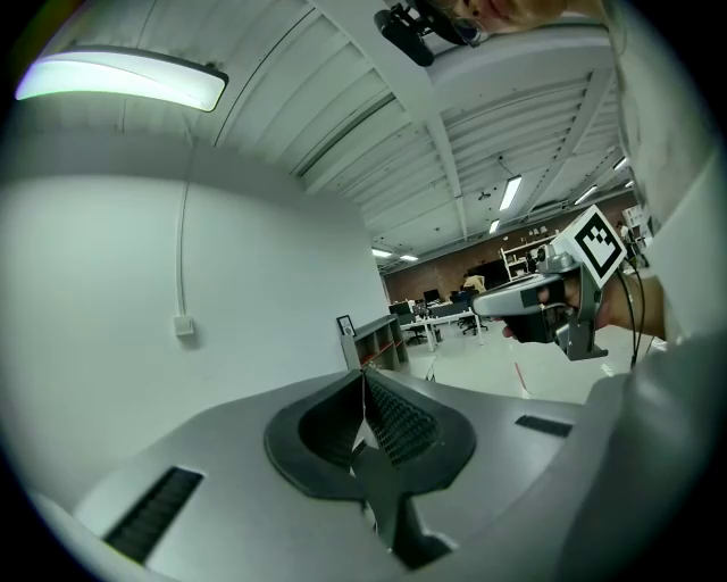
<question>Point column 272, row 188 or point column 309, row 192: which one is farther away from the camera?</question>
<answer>Point column 309, row 192.</answer>
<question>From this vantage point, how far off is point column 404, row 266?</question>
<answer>5.18 metres.</answer>
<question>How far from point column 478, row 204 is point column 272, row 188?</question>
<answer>3.75 metres.</answer>
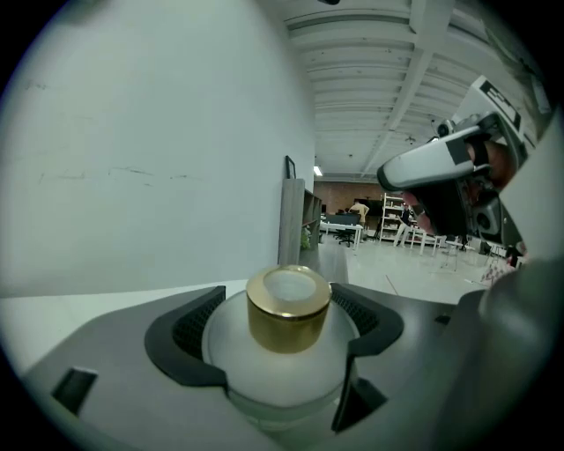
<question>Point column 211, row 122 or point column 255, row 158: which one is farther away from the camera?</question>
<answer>Point column 255, row 158.</answer>
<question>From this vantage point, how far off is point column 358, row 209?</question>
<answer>4.31 metres.</answer>
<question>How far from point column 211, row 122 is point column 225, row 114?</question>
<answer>0.07 metres.</answer>
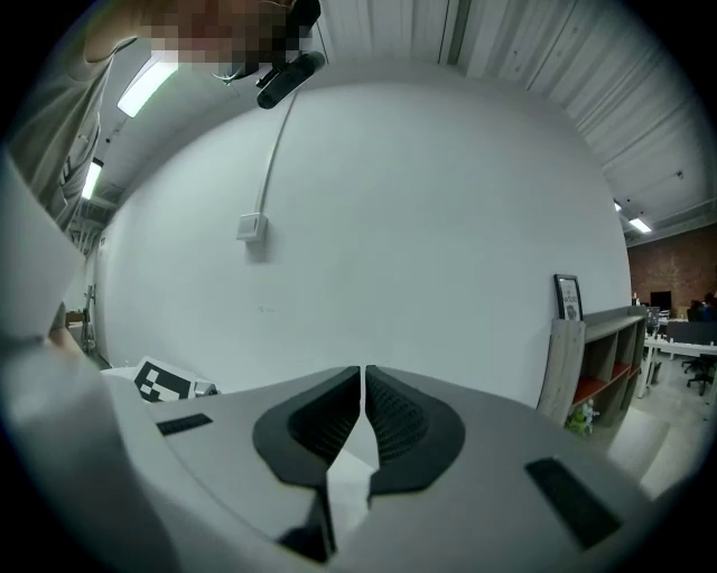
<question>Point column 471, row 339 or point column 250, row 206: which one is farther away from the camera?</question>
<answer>Point column 250, row 206.</answer>
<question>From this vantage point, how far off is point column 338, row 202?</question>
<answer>0.48 metres.</answer>
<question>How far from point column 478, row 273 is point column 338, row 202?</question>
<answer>0.46 metres.</answer>
